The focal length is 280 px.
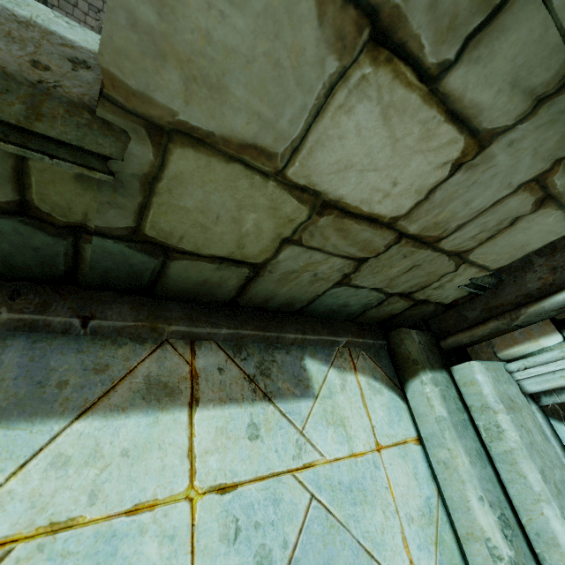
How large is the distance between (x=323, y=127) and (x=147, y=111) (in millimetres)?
414

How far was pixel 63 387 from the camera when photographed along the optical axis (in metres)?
0.99

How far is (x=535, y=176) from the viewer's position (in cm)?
101

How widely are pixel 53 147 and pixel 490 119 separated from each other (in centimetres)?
113

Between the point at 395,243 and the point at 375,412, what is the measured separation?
1.09 metres

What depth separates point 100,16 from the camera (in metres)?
10.9

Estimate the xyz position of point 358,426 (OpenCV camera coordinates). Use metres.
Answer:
(0.43, 0.82, 1.60)

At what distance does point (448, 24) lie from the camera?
58 centimetres

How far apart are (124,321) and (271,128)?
0.95 meters

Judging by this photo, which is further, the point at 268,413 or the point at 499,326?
the point at 499,326

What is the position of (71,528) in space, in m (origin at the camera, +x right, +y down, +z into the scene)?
(-0.62, 0.72, 0.83)

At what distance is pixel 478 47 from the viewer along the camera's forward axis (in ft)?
2.06

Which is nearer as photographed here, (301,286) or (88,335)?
(88,335)

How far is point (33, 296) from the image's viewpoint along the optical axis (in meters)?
1.03

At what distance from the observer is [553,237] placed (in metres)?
1.42

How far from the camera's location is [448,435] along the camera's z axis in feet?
5.35

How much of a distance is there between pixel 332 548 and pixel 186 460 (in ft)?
2.42

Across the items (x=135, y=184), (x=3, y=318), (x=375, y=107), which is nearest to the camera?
(x=375, y=107)

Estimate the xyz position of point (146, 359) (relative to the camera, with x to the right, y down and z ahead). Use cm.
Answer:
(-56, 32, 118)

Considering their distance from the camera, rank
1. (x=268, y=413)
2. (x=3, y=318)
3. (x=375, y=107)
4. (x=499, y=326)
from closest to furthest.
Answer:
(x=375, y=107) < (x=3, y=318) < (x=268, y=413) < (x=499, y=326)

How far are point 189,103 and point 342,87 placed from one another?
0.35 meters

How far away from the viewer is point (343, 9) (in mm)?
533

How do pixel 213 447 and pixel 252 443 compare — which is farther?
pixel 252 443
